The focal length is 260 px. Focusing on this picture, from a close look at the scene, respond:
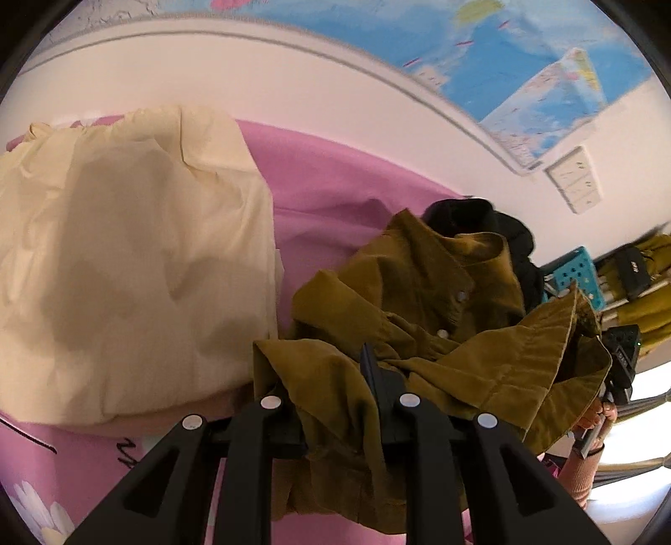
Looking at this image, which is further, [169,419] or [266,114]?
[266,114]

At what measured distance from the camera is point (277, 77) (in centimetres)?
14.4

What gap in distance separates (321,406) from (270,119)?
0.217 metres

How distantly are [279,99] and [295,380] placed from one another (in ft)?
0.664

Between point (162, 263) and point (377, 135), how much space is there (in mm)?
215

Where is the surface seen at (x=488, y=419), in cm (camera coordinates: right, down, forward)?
(4.8, 4.1, 6.2)

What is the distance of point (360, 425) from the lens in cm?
7.5

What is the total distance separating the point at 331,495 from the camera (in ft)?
0.274

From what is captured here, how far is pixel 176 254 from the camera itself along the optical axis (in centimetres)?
12.6

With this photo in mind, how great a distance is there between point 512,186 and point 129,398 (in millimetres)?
473

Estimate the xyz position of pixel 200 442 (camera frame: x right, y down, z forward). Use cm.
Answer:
(-3.9, 4.5, 5.7)

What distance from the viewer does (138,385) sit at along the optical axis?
0.095 metres

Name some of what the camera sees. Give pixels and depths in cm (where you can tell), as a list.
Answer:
- blue perforated basket (577, 273)
- pink bed cover (335, 176): 24.8 cm
- olive-green shirt (419, 318)
- folded cream garment (125, 260): 10.0 cm

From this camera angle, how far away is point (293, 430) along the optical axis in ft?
0.237

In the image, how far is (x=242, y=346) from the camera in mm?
144

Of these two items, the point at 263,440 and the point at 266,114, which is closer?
the point at 263,440

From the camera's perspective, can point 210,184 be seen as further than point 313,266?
No

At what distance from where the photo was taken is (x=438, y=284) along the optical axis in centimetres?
27.4
